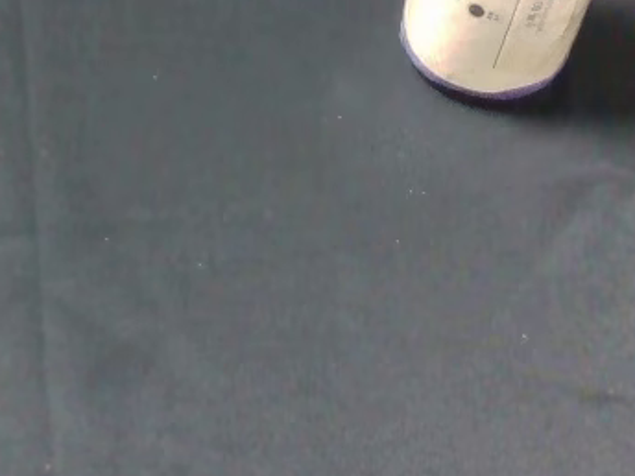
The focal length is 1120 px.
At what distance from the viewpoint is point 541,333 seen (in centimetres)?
39.1

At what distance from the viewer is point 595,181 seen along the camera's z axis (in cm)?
42.4

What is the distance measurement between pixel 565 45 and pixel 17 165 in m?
0.207

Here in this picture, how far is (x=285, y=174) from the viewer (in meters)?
0.413

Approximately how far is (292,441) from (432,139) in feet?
0.430

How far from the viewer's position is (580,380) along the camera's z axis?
0.384 metres

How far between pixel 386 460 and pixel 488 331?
0.059 m

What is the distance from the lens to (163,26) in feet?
1.452

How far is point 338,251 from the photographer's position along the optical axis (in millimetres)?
400

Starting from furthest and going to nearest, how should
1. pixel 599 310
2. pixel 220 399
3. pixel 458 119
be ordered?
pixel 458 119, pixel 599 310, pixel 220 399

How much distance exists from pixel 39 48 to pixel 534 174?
0.641 feet

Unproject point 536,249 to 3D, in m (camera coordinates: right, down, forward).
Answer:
(0.077, 0.004, 0.407)

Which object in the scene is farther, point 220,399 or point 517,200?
point 517,200

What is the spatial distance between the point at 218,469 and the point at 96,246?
0.091 meters

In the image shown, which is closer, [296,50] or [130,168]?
[130,168]

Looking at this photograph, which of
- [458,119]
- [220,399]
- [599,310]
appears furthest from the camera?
[458,119]

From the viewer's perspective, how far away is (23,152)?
1.338 feet

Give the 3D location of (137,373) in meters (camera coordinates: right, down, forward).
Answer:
(-0.060, 0.045, 0.370)

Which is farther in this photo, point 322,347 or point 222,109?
point 222,109

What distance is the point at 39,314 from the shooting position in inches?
14.84

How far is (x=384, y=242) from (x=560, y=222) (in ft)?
0.211

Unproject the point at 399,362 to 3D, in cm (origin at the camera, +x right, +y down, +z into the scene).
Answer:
(2.7, 4.2, 38.1)

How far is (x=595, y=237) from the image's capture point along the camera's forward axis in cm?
41.2
